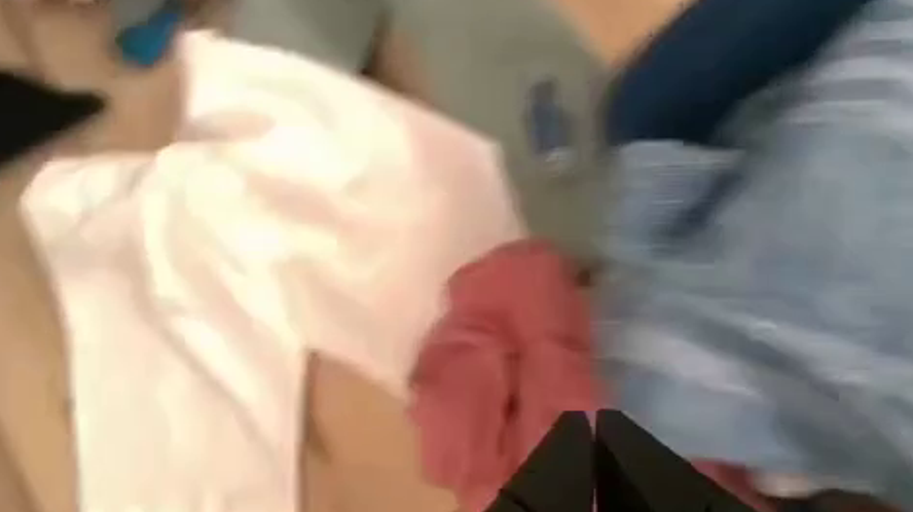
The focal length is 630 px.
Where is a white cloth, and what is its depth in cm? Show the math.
Pixel: (252, 246)
Edges: (80, 474), (368, 84)
Apparent size = sqrt((368 - 80)^2 + (474 - 84)^2) = 485 px
Real size ≈ 26.9 cm
Depth = focal length * real size / apparent size = 630 * 26.9 / 485 = 34.9 cm
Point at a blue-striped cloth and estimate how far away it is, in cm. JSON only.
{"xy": [875, 294], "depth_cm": 14.8}
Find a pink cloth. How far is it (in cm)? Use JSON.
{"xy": [503, 376], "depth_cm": 27.7}
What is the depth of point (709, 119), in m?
0.190
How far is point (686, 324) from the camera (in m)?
0.144
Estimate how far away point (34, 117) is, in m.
0.361
